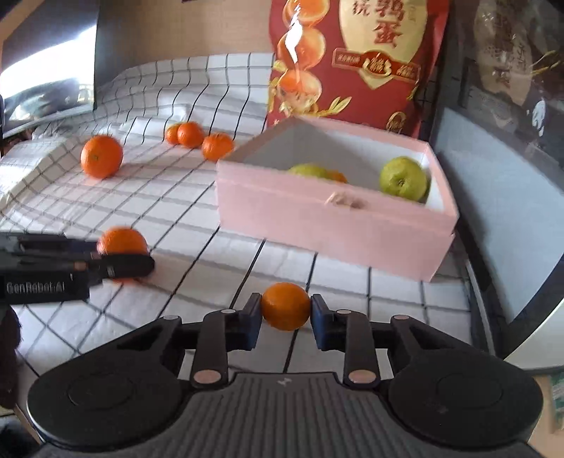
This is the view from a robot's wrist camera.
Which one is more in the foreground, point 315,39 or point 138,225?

point 138,225

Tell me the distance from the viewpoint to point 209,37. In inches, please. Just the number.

15.9

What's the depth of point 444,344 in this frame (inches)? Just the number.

2.6

